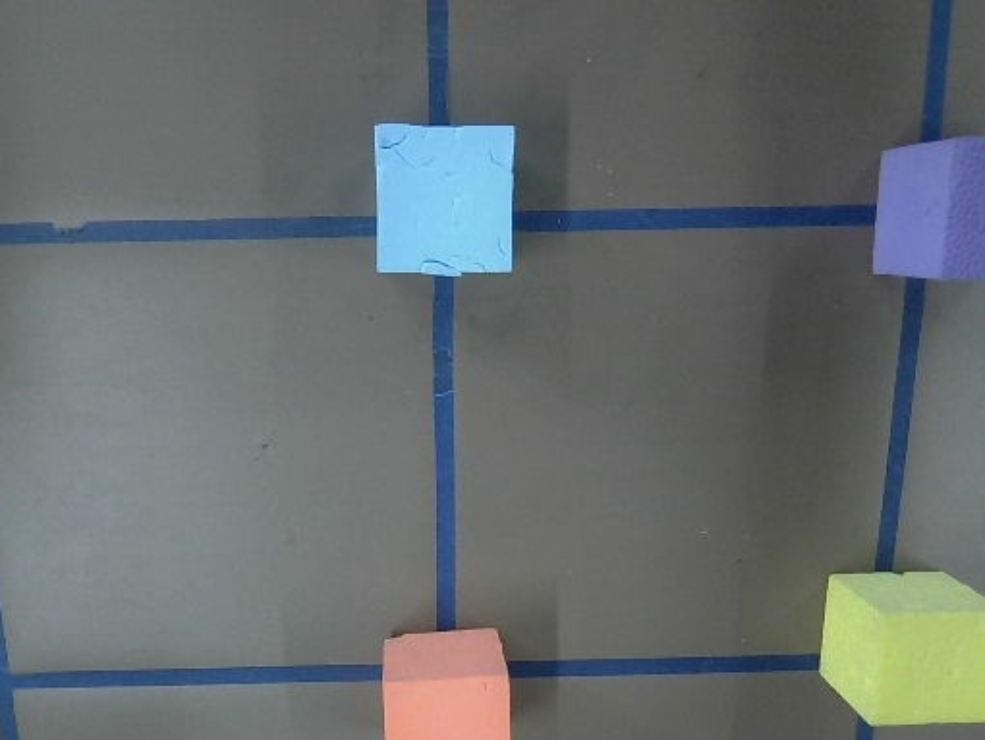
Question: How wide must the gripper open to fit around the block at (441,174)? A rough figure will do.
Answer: I'd put it at 6 cm.

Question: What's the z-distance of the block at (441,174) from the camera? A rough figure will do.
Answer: The block at (441,174) sits about 38 cm away.

